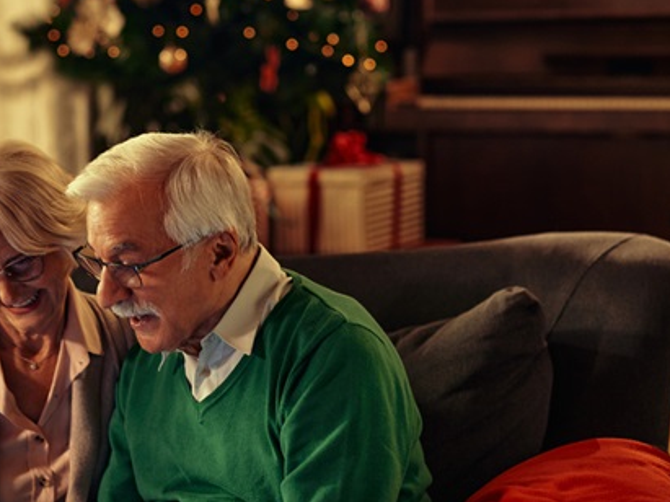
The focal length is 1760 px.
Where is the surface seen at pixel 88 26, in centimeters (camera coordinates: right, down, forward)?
(-77, -70, 554)

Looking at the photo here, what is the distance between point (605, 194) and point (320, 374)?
4218 mm

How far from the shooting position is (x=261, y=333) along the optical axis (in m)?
2.16

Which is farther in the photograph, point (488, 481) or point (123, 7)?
point (123, 7)

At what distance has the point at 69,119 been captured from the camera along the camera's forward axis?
19.0 ft

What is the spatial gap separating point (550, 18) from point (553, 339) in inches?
146

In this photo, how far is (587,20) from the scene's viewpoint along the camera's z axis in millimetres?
6127

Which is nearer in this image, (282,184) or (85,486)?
(85,486)

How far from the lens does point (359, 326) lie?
2.12 m

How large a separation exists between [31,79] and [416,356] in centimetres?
349

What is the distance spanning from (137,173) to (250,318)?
0.22 meters

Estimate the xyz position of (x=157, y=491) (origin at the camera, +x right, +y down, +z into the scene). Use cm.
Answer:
(-23, 31, 222)

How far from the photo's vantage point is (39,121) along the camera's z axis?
18.7 feet

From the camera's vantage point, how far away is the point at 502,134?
6.30m

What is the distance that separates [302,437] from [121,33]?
3.67m

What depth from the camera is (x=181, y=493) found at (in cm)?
220

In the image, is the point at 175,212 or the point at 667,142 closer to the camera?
the point at 175,212

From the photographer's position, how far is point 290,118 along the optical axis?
234 inches

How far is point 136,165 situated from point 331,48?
11.8ft

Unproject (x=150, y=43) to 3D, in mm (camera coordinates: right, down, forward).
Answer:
(-579, -652, 5561)

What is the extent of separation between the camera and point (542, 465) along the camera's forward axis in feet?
7.39
